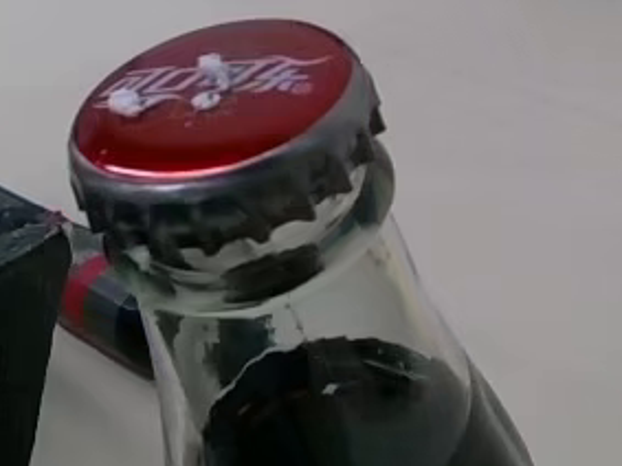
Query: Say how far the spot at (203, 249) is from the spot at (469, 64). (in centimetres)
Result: 32.7 cm.
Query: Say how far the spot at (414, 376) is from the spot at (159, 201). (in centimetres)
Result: 3.9 cm.
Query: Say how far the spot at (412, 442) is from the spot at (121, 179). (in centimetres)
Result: 4.6 cm.
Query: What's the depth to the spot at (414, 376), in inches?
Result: 4.1 in.
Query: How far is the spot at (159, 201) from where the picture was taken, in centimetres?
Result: 8.2 cm.
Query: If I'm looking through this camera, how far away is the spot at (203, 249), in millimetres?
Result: 85 mm.
